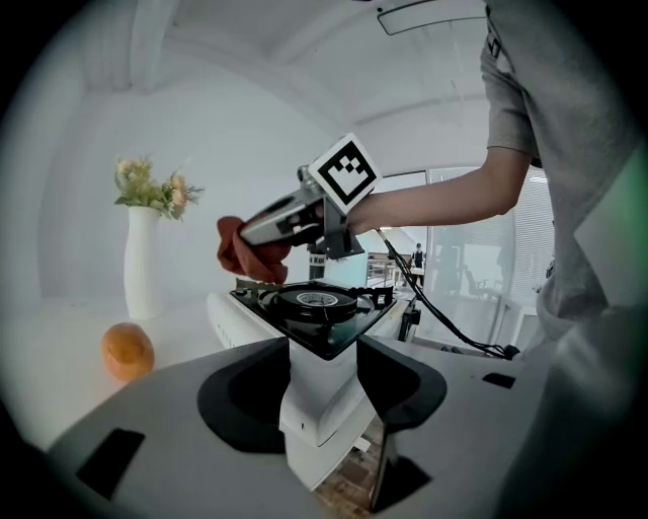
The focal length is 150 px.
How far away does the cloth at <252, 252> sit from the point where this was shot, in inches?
8.0 inches
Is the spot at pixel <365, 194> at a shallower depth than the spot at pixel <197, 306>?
Yep
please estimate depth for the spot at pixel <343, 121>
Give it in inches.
70.9 inches
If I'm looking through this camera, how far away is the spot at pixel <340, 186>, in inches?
6.1 inches
